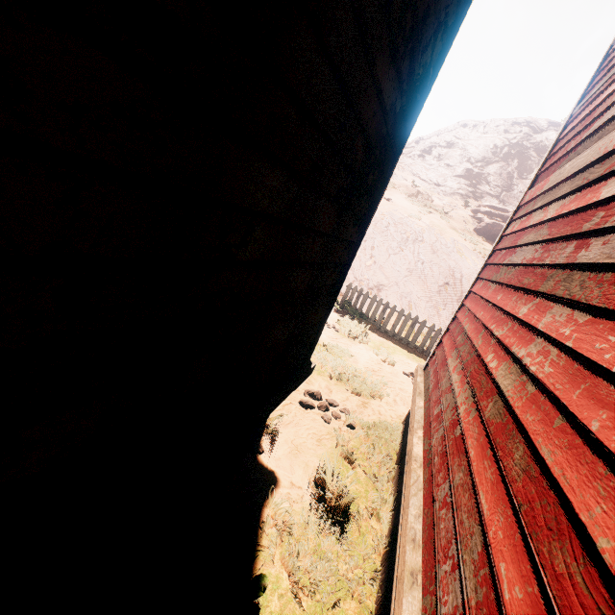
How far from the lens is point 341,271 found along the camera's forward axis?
3039 millimetres

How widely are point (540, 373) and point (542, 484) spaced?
1.96 feet

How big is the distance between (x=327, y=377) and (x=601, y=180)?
15.0 ft

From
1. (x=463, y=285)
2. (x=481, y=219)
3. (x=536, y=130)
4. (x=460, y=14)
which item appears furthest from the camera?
(x=536, y=130)

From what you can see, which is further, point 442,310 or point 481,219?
point 481,219

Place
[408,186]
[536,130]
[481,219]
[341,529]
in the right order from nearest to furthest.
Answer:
[341,529]
[481,219]
[408,186]
[536,130]

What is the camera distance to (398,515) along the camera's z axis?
9.89ft

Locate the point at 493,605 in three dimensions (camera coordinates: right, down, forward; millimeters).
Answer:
(679, 1090, 1123)

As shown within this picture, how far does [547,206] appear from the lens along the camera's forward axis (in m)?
3.04

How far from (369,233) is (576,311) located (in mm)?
13622

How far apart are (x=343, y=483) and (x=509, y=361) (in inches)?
83.9

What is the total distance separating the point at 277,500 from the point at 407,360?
6549 millimetres

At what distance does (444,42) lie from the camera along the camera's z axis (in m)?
2.49

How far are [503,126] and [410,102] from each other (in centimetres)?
4498

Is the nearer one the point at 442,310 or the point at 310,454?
the point at 310,454

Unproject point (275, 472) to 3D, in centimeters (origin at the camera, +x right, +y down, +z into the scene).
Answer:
(-34, 176, 329)

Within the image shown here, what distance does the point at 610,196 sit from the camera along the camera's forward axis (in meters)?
1.82

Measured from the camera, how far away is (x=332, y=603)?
235 cm

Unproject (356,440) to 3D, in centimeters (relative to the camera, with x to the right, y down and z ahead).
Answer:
(70, 188, 435)

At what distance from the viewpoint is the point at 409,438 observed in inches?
123

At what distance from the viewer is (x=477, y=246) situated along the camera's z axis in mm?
16641

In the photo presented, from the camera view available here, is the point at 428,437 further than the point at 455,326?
No

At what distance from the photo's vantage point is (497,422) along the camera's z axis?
177 centimetres
